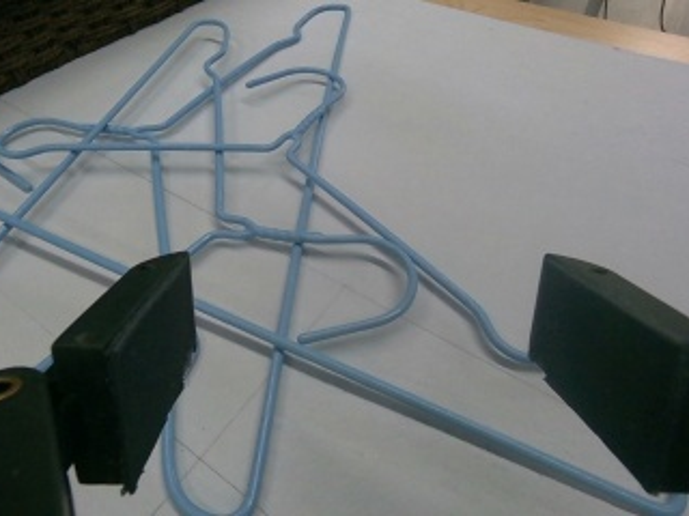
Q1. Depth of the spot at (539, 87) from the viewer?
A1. approximately 12.7 in

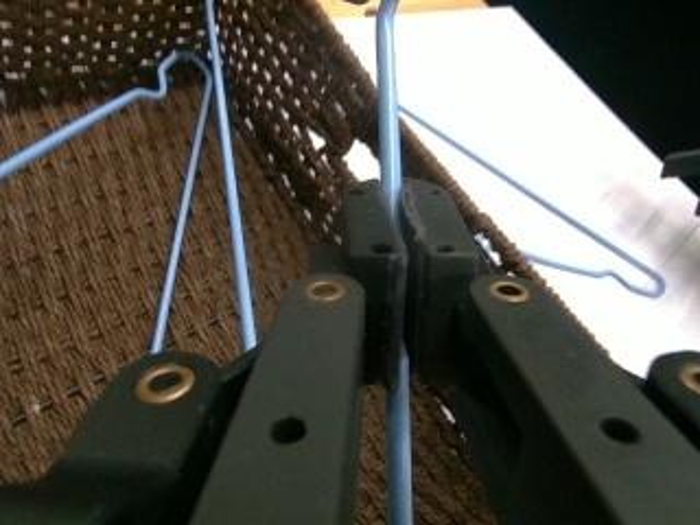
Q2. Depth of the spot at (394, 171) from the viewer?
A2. approximately 4.7 in

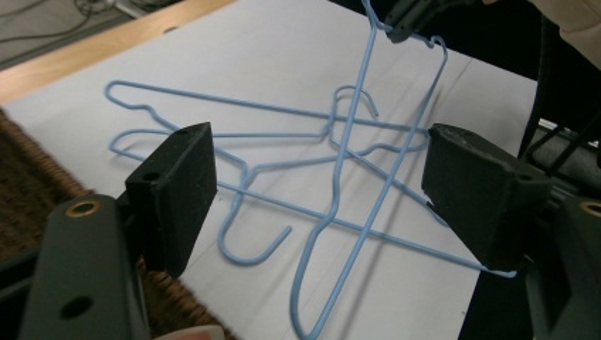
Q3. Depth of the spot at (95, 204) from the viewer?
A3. approximately 2.8 in

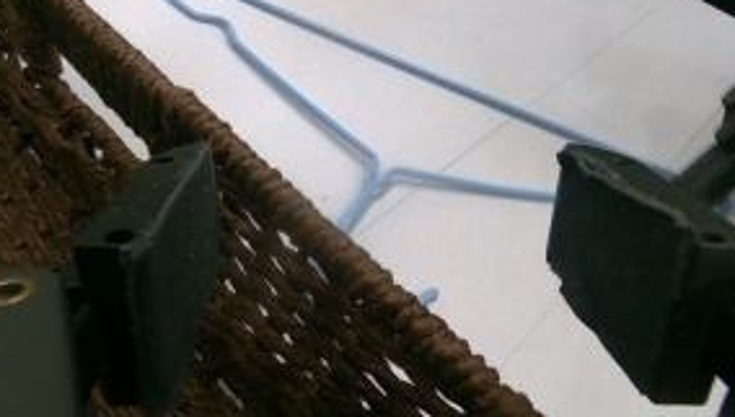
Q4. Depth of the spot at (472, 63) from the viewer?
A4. approximately 15.5 in

